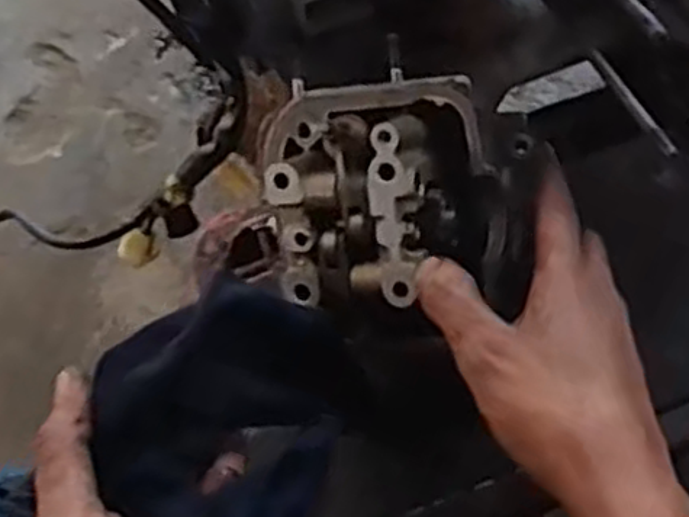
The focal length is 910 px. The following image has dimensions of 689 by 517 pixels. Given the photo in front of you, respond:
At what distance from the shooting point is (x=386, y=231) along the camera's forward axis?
40.8 centimetres

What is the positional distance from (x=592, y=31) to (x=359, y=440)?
252 mm

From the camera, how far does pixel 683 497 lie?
0.330 m

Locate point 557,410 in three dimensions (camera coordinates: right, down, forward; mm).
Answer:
(80, 57, 335)

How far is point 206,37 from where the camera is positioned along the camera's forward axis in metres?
0.460

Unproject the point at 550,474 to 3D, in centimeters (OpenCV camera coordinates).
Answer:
(7.7, 8.1, 33.2)

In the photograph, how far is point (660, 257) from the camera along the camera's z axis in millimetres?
485

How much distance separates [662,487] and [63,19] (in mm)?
793

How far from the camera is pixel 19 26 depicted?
38.34 inches

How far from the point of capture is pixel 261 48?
0.475m

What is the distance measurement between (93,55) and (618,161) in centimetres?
59.8

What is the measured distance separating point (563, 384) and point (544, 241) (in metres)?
0.075

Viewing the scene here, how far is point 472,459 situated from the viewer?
47.1 centimetres

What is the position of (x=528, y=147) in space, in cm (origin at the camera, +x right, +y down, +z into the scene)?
(9.2, -5.5, 45.2)

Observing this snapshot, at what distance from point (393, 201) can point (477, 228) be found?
5.5cm

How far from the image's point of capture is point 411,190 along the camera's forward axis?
40.2 centimetres

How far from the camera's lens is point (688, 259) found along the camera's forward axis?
48.3 centimetres
